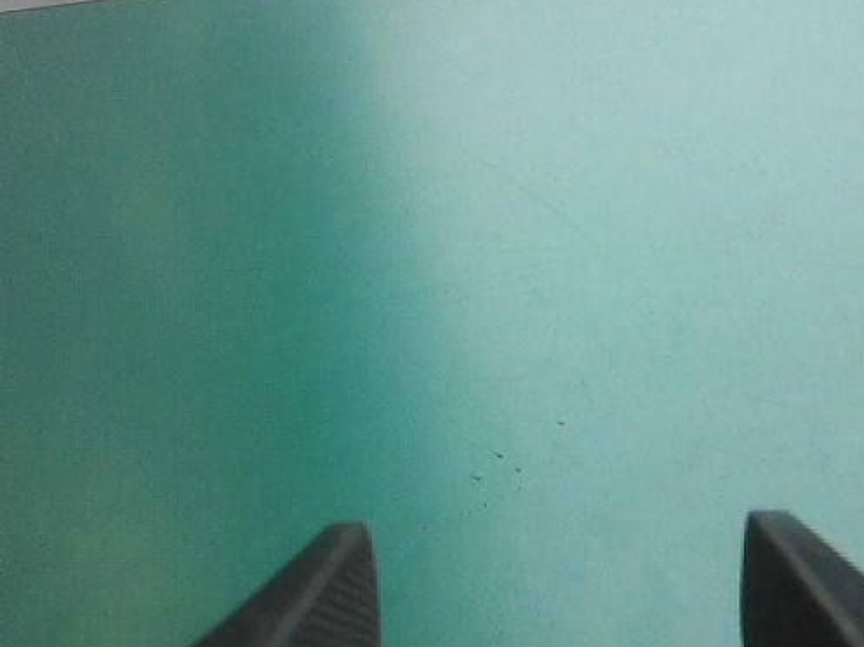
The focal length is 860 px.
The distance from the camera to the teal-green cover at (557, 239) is 42.1 cm.
